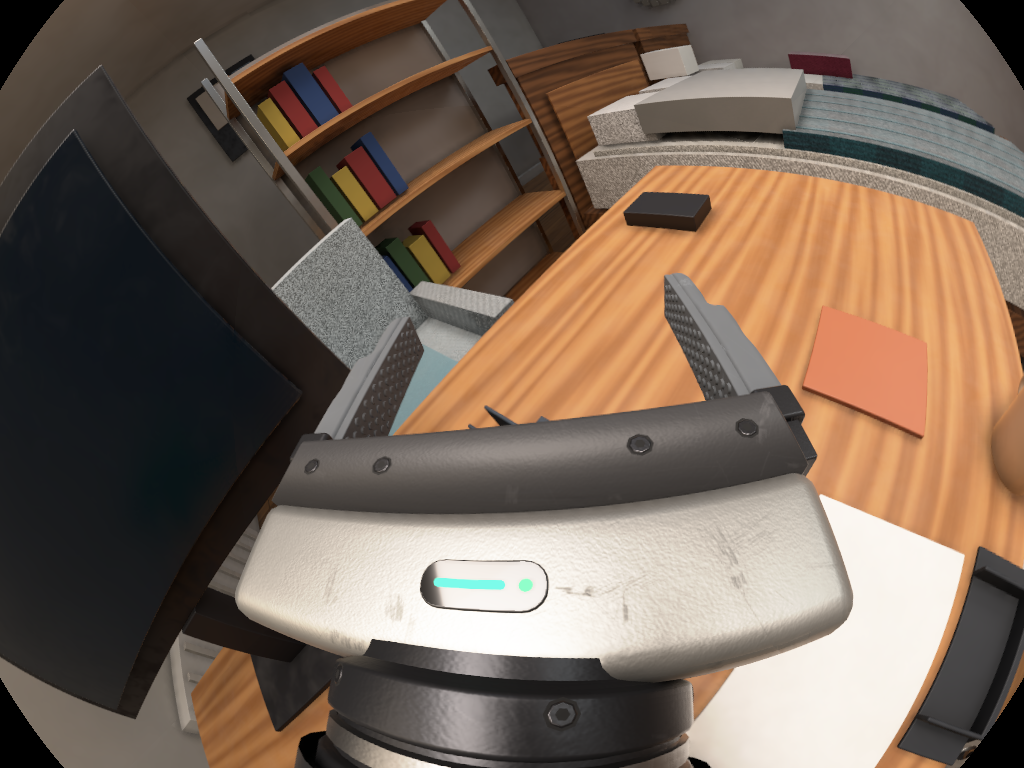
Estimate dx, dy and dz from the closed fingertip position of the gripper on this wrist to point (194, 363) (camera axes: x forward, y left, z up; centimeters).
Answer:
(3.4, 23.8, -1.6)

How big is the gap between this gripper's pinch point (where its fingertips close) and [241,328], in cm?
22.1

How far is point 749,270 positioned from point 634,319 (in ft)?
0.611

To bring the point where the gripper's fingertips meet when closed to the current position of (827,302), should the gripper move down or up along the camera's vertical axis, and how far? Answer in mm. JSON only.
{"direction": "up", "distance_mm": 69}

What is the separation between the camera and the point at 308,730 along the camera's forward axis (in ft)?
0.780

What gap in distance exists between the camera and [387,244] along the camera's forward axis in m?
1.236

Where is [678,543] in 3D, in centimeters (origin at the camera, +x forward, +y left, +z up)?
(4.3, -2.3, -2.2)

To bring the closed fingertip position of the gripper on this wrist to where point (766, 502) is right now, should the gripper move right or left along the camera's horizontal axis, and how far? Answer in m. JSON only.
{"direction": "right", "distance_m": 0.028}

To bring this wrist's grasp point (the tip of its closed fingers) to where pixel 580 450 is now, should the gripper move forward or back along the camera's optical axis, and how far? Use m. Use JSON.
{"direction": "back", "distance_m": 0.089}

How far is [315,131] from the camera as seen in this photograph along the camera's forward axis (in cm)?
81.5

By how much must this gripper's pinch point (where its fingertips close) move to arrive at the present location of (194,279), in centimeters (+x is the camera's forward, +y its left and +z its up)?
(2.4, 23.5, 4.4)

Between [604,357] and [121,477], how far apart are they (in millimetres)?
511

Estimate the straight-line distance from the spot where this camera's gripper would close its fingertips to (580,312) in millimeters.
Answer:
362

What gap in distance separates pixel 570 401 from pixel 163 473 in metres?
0.413

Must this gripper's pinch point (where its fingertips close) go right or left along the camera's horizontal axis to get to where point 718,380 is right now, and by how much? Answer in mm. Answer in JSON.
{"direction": "right", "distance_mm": 49}

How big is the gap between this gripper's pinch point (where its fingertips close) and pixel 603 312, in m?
0.349

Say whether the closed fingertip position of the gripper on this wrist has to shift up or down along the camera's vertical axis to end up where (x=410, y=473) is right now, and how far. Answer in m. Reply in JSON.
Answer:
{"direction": "down", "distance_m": 0.048}

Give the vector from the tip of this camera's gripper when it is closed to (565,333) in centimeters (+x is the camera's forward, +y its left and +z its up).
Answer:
(33.0, -6.3, 3.9)

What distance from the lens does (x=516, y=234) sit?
1.478 m

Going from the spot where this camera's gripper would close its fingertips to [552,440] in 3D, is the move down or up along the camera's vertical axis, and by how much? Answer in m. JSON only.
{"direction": "down", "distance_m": 0.041}
